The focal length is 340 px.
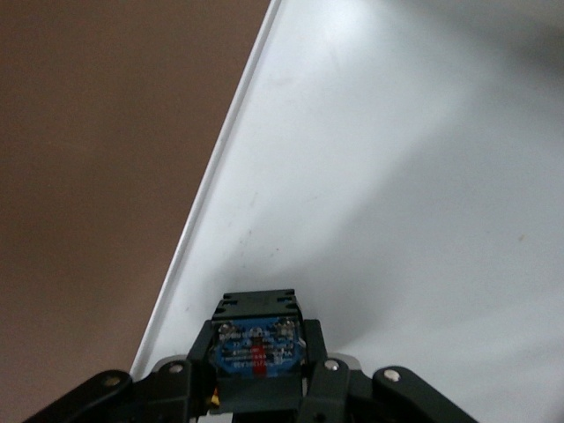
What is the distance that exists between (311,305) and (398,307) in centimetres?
5.3

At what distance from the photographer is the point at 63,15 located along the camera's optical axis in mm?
209

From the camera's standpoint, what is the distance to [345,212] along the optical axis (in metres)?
0.204

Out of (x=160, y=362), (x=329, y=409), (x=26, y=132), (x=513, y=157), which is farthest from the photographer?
(x=26, y=132)

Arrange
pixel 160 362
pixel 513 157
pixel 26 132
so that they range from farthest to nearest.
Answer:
pixel 26 132
pixel 513 157
pixel 160 362

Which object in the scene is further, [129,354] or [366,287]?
[129,354]

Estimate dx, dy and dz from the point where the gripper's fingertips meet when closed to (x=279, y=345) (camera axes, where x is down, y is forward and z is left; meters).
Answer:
(-0.011, -0.039, -0.009)

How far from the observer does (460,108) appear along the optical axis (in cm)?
19.6

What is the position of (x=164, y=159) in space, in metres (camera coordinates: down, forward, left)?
(-0.035, 0.218, 0.077)

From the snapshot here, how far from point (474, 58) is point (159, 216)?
0.212m

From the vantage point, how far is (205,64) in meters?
0.209

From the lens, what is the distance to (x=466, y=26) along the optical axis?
190 millimetres

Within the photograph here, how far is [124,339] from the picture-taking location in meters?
0.234

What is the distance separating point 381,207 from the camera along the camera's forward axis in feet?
0.662

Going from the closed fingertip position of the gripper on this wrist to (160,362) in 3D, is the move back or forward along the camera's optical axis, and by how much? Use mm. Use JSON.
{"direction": "back", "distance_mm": 39}

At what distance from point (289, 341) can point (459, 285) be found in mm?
129

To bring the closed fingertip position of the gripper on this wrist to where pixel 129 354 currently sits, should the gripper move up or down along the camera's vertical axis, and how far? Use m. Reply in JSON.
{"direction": "down", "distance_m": 0.039}

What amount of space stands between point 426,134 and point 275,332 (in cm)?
14.2

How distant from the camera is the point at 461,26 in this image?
0.187m

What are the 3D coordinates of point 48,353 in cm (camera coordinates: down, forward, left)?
(10.0, 24.0, 16.7)

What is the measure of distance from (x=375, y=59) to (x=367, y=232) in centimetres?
10.0

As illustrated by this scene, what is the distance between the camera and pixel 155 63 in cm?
21.1

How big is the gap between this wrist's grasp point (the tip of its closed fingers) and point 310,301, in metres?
0.054

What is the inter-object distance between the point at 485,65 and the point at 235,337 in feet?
0.637

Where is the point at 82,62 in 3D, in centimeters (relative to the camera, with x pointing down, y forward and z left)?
(-9.5, 21.3, 12.7)

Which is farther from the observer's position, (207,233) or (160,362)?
(207,233)

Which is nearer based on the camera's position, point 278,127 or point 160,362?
point 160,362
